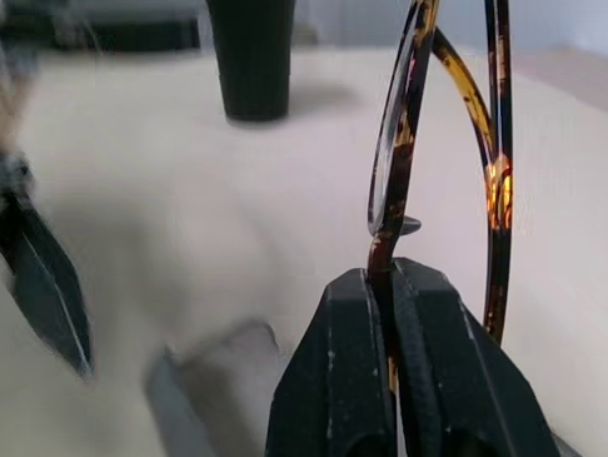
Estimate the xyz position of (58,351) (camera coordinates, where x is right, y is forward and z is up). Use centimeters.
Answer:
(-8.3, 16.7, -4.2)

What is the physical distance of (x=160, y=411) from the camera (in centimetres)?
17.4

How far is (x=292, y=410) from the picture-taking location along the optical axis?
0.06 m

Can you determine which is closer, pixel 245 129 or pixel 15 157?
pixel 15 157

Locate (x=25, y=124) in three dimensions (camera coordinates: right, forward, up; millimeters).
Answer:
(-260, 474, 97)

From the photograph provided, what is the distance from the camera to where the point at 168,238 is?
12.15 inches

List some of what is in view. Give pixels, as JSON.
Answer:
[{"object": "glasses", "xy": [442, 129]}]

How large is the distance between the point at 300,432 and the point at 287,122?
43.9 centimetres

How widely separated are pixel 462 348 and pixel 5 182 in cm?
17.3

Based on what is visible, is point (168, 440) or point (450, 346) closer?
point (450, 346)

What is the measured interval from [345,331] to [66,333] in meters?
0.13

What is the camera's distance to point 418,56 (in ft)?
0.26

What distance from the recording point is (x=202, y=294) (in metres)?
0.26

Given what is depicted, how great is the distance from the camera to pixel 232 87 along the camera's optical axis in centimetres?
45.7

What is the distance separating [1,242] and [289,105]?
37.0 centimetres

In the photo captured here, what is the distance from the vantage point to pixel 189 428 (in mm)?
162

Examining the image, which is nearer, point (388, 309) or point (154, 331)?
point (388, 309)

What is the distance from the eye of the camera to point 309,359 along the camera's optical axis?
0.07m
